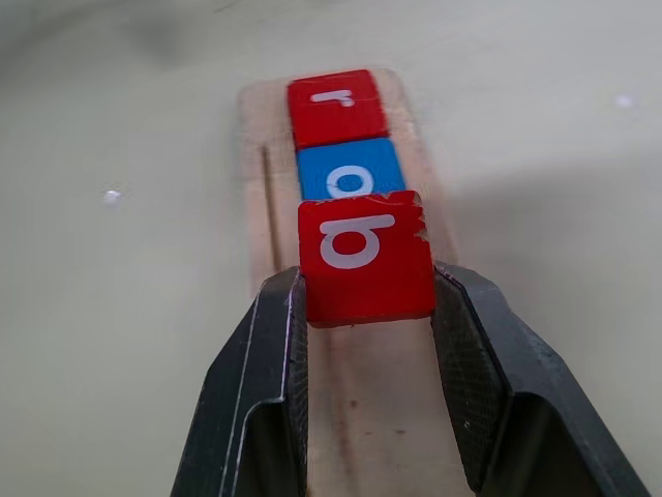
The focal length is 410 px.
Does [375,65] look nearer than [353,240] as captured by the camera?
No

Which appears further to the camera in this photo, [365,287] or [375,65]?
[375,65]

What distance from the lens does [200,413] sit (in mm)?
58

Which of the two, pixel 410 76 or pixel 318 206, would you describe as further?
pixel 410 76

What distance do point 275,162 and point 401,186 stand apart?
4.3cm

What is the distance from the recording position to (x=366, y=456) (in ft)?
0.316

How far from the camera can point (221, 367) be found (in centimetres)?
6.5

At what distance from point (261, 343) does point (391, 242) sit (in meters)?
0.043

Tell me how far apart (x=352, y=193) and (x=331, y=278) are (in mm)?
38

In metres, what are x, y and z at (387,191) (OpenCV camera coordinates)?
(0.019, -0.017, 0.125)

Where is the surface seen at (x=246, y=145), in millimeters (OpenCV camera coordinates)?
(-27, -35, 141)

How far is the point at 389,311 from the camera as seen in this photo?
92mm

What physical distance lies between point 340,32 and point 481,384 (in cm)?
15.1

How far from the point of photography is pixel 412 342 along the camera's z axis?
0.108 metres

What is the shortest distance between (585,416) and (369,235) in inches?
2.22

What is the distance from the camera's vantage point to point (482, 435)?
0.213 feet

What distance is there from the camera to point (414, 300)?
9.2 cm

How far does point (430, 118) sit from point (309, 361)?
0.096 meters

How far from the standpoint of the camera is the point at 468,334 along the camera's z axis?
0.231ft

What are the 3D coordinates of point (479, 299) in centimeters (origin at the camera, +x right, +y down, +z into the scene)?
(2.8, 1.0, 7.5)

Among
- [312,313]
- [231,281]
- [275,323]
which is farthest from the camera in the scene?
[231,281]

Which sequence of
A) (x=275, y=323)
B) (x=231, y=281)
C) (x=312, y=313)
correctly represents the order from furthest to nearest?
(x=231, y=281), (x=312, y=313), (x=275, y=323)

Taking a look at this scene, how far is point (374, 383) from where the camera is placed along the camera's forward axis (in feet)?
0.341
